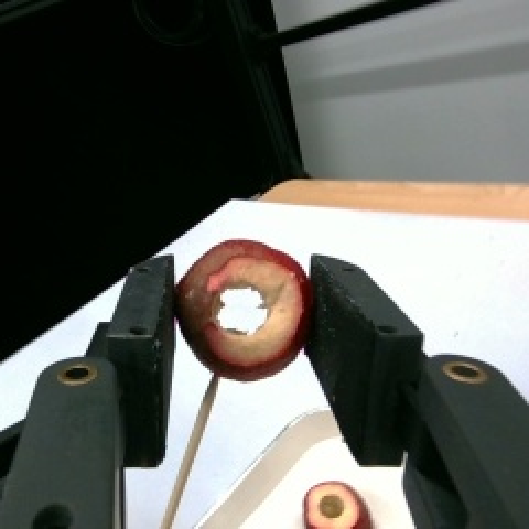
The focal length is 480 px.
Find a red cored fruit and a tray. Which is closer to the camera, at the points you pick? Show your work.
Red cored fruit: at (333, 505), depth ≈ 21.5 cm
Tray: at (305, 457), depth ≈ 26.4 cm
Compare the depths: 21.5 < 26.4
Answer: red cored fruit
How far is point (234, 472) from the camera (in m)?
0.275
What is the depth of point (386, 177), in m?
1.652
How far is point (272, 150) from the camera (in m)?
1.560
